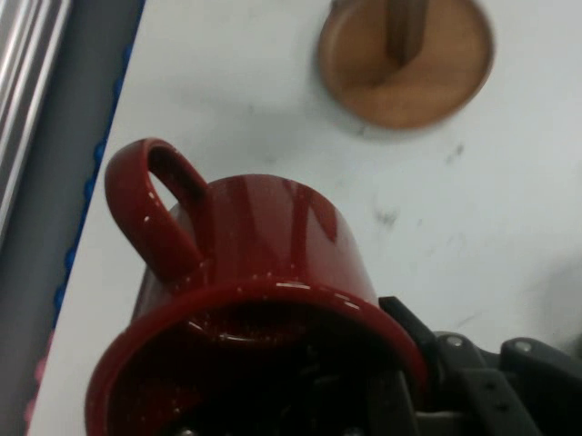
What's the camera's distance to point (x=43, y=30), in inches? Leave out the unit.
22
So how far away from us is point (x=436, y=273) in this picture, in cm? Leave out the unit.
45
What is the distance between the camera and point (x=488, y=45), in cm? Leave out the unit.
48
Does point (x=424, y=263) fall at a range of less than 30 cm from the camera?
no
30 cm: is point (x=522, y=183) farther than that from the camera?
yes
